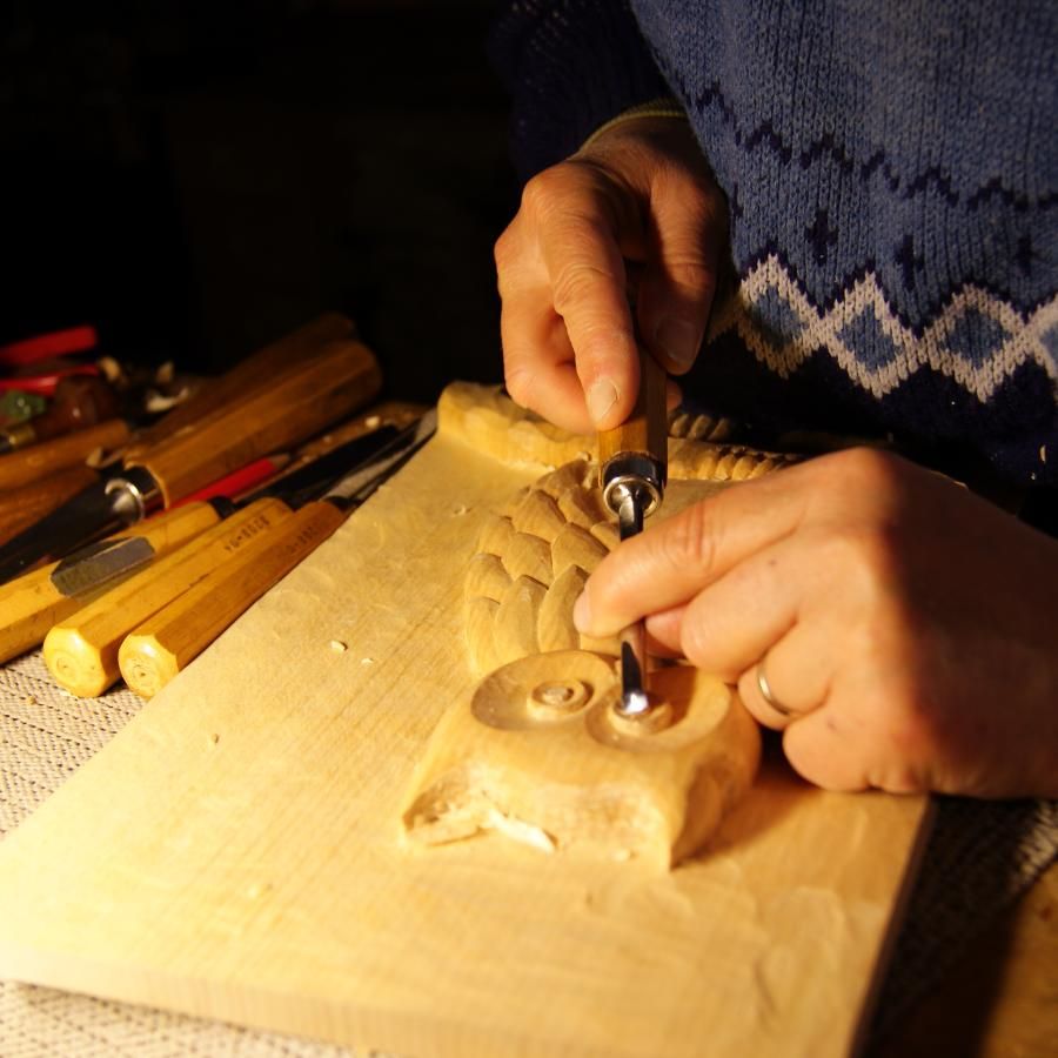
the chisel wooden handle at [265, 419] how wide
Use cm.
Somewhere near 3.0 centimetres.
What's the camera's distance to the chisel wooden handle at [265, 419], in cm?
It's about 98.5 centimetres away.
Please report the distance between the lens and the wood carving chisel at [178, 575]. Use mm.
About 849 millimetres from the camera.
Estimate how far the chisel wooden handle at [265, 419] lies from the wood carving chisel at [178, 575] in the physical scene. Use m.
About 0.157 metres.
